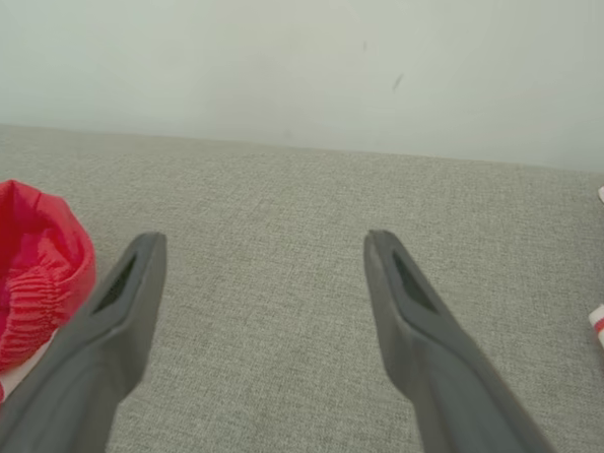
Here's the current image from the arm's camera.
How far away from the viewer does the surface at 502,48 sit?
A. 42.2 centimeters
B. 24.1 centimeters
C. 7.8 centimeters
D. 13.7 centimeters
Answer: A. 42.2 centimeters
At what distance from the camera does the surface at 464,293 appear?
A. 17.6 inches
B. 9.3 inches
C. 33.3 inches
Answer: B. 9.3 inches
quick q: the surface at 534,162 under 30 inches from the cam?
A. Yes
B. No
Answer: A. Yes
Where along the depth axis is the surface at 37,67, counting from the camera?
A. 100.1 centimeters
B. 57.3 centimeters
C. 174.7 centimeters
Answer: B. 57.3 centimeters
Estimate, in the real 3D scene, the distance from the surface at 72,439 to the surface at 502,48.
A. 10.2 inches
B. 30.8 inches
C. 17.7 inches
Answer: C. 17.7 inches
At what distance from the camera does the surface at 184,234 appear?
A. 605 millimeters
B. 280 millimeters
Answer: B. 280 millimeters
